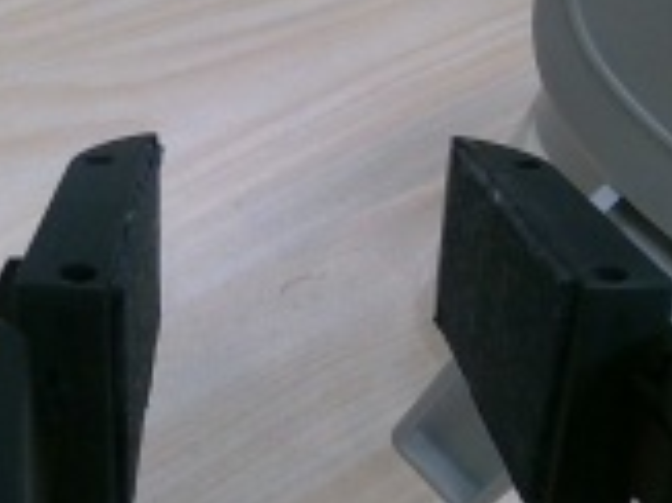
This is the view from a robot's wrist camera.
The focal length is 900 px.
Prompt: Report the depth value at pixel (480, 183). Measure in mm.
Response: 102 millimeters

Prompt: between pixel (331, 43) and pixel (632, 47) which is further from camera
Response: Pixel (331, 43)

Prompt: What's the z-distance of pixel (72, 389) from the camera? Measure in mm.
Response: 81 millimeters

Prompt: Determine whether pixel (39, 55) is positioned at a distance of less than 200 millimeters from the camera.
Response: No

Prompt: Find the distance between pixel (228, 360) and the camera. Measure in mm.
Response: 206 millimeters

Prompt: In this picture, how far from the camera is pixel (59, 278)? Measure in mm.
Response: 79 millimeters

